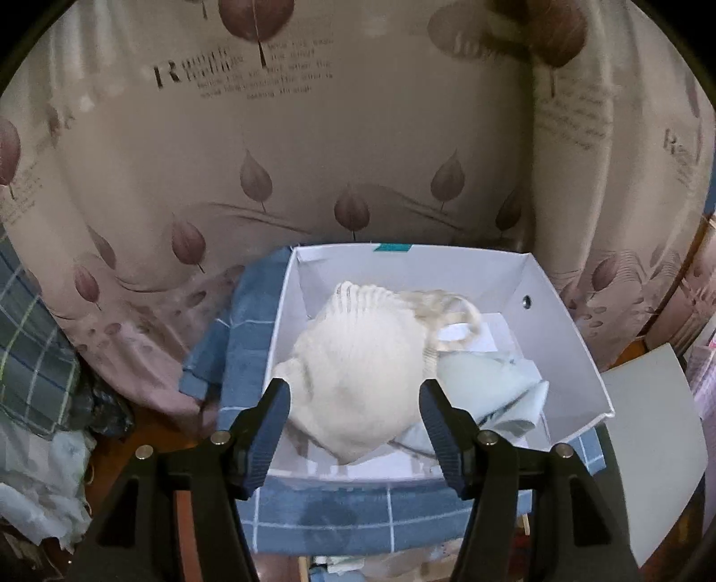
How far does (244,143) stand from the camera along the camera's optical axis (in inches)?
12.54

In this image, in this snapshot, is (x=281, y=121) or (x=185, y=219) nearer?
(x=281, y=121)

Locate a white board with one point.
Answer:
(649, 425)

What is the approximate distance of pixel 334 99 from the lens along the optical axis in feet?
0.905

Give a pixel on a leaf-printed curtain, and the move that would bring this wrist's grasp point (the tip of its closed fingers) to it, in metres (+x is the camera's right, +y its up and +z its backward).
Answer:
[313,157], offset (-0.057, 0.250, -0.222)

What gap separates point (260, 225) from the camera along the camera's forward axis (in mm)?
446

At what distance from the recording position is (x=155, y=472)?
52mm

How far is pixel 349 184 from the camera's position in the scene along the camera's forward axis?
0.395 metres

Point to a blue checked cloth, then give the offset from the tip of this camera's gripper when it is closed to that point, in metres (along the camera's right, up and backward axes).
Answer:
[340,515], offset (-0.012, -0.157, -0.070)

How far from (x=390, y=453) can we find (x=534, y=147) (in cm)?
39.9

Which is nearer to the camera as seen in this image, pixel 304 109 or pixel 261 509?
pixel 261 509

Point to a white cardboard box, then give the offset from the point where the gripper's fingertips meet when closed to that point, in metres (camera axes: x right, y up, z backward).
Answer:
[560, 340], offset (0.233, -0.004, -0.115)

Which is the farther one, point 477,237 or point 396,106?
point 477,237

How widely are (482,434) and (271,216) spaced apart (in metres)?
0.450

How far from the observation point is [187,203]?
14.09 inches

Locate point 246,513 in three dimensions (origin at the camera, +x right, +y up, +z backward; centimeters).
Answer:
(-10.3, -19.9, -19.4)

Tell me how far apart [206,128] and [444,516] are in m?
0.538

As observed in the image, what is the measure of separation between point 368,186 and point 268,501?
43.0 cm

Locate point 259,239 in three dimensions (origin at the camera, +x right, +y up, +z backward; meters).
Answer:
(-0.169, 0.121, -0.466)

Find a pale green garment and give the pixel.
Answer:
[488,385]

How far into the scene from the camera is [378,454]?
24.0 cm

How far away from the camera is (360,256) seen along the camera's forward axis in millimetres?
303
